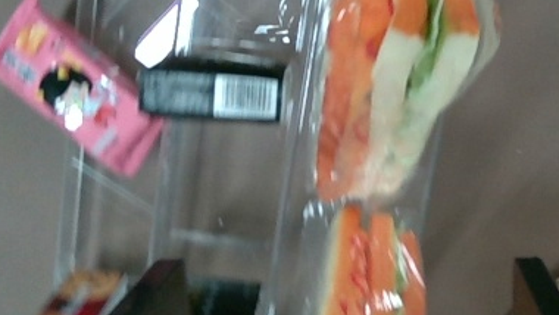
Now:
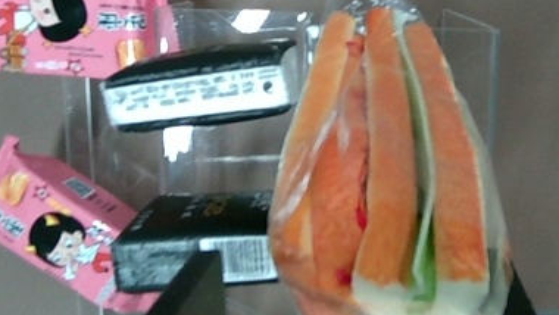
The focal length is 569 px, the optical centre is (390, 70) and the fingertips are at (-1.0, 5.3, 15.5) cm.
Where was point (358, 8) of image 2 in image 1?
out of view
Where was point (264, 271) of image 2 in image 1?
[265, 108]
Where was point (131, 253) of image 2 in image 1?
[156, 83]
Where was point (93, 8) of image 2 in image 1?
out of view
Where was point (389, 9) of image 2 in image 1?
out of view
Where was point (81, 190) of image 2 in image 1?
[90, 50]
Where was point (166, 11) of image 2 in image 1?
out of view
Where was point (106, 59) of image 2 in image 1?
out of view
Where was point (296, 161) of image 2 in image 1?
out of view
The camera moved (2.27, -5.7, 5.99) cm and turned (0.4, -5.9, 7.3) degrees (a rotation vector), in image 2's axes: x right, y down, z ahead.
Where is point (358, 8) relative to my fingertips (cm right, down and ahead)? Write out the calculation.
Match in image 1: out of view, so can't triangulate
Depth by eye ≈ 21.3 cm
Right of the camera = (x - centre x) × depth / focal length = (358 - 390) × 21.3 / 569 = -1.2 cm
Down from the camera = (y - centre y) × depth / focal length = (8 - 70) × 21.3 / 569 = -2.3 cm
Offset = (right, down, depth) - fingertips = (-1.2, -2.3, 21.3) - (-1.0, 5.3, 15.5) = (-0.2, -7.6, 5.8) cm
Between the fingers? no
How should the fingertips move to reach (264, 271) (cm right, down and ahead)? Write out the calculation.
Match in image 1: (265, 108)
Lens distortion: small
Without the rotation = (265, 108) rotated by (-0.4, 5.9, -7.3) degrees = (331, 123)
Disparity in y = 123 - 271 = -148 px
Pixels from centre = 123 - 70 = 53 px
Depth = (focal length × move down - pixels from centre × move ahead) / disparity = (569 × (-5.7) - 53 × 5.99) / (-148) = (-3243.3 - 317.47) / (-148) = -3560.77 / (-148) = 24.1 cm
Right of the camera = (x - centre x) × depth / focal length = (264 - 390) × 24.1 / 569 = -5.3 cm
Down from the camera = (y - centre y) × depth / focal length = (271 - 70) × 24.1 / 569 = 8.5 cm
Offset = (right, down, depth) - fingertips = (-5.3, 8.5, 24.1) - (-1.0, 5.3, 15.5) = (-4.3, 3.2, 8.6) cm
Between the fingers? no
